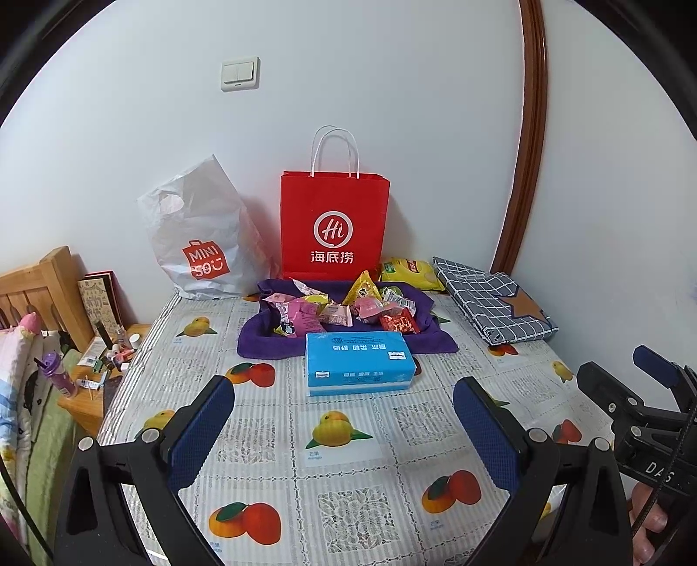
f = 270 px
does the surface at (x=370, y=377) sit further than 21 centimeters away from the lens
(A) Yes
(B) No
(A)
Estimate, in the real 3D scene, the distance from the blue tissue box seen at (x=358, y=364) to the red paper bag seen at (x=334, y=227).
(A) 31.9 centimeters
(B) 14.8 centimeters
(A)
Which is the more faraway one, the yellow snack bag seen at (x=412, y=272) or the red paper bag seen at (x=334, y=227)?
(A) the yellow snack bag
(B) the red paper bag
(A)
depth of the purple cloth seen at (x=270, y=344)
(A) 27.3 centimeters
(B) 42.2 centimeters
(C) 65.4 centimeters
(B)
How far off is the white plastic bag seen at (x=198, y=244) from whoever took this picture?
(A) 22.9 centimeters
(B) 5.1 centimeters
(C) 10.8 centimeters
(D) 48.5 centimeters
(D)
Would the blue tissue box seen at (x=358, y=364) be farther from the viewpoint than the folded grey checked cloth seen at (x=495, y=301)?
(A) No
(B) Yes
(A)
